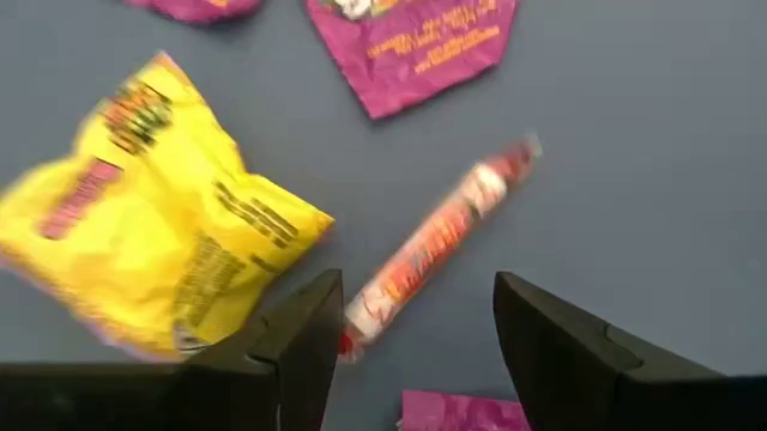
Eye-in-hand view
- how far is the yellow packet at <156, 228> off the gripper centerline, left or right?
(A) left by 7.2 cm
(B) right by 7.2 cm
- A
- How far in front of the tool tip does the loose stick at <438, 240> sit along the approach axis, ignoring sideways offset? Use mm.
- 11 mm
